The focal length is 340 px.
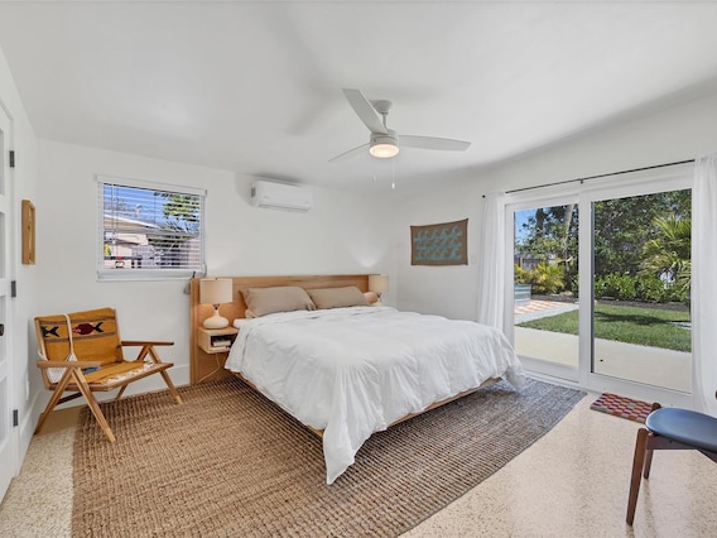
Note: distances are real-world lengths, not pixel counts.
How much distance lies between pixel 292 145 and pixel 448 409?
2807 millimetres

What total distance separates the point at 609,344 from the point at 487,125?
2417mm

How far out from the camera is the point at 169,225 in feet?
12.0

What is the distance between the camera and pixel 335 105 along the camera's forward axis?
2.53 m

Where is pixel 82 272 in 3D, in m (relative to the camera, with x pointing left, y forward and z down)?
(2.49, 3.17, 0.03)

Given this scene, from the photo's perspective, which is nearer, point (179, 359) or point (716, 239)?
point (716, 239)

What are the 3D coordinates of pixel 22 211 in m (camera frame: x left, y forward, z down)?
(2.18, 2.28, -0.37)

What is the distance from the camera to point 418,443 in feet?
7.85

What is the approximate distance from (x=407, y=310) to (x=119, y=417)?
3.71 metres

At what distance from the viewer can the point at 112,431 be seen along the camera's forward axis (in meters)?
2.59

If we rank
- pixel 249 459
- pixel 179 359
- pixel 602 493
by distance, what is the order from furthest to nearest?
1. pixel 179 359
2. pixel 249 459
3. pixel 602 493

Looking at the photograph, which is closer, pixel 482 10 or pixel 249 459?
pixel 482 10

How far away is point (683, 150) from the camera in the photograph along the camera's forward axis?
8.90ft

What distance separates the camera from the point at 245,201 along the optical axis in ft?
13.4

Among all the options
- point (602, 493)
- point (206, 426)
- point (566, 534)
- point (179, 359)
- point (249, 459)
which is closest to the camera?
point (566, 534)

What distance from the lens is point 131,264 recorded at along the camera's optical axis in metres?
3.44

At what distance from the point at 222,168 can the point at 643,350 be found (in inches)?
184

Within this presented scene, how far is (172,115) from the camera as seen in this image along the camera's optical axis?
264cm

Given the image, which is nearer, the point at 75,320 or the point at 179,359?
the point at 75,320

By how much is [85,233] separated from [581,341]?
15.9 ft

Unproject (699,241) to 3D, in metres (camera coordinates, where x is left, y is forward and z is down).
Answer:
(-2.69, 2.59, -0.21)

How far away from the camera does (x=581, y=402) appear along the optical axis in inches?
120

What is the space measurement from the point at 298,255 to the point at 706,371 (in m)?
4.09
